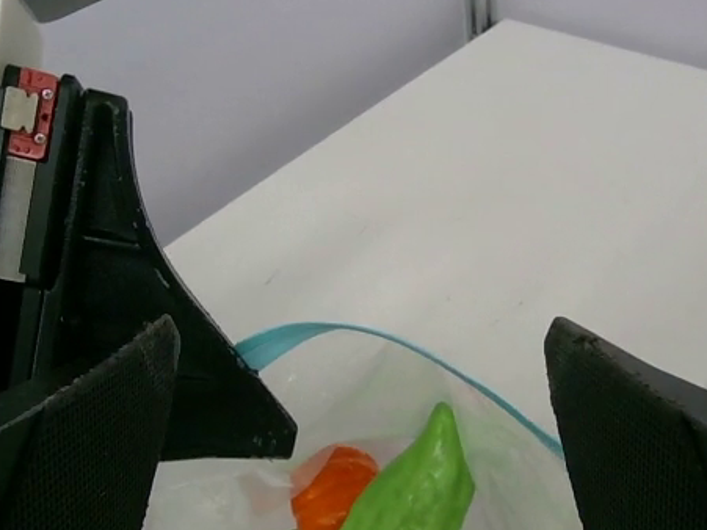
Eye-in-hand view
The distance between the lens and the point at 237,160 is 67.3 cm.
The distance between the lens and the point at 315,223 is 60.5 cm.
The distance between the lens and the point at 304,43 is 65.5 cm.
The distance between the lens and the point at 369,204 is 61.0 cm.
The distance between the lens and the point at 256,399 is 20.3 cm.
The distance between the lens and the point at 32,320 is 16.5 cm.
